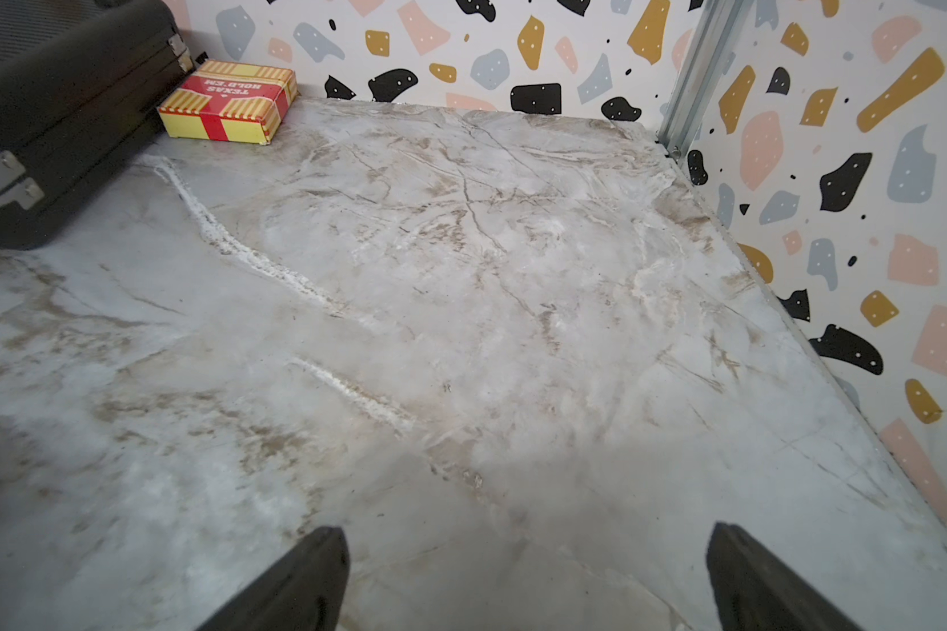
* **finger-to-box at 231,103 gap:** 35.8 centimetres
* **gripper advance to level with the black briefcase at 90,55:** 20.4 centimetres
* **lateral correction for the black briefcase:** Left
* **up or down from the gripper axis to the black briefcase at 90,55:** Up
